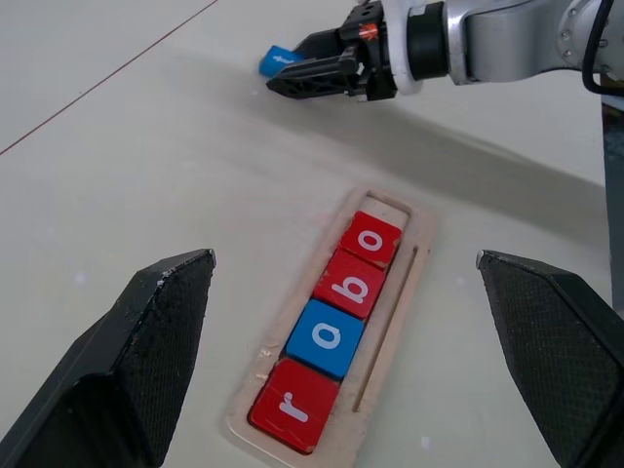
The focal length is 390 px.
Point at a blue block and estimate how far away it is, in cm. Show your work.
Position in the image: (326, 335)
Edge pixels: (297, 324), (354, 352)
Size in pixels = sqrt((354 - 297)**2 + (352 - 324)**2) = 64 px
True size ~ 3.1 cm
Depth = focal length * true size / size in pixels = 390 * 3.1 / 64 = 18.9 cm
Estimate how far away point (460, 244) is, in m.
0.247
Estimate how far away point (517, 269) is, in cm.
8.5
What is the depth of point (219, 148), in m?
0.256
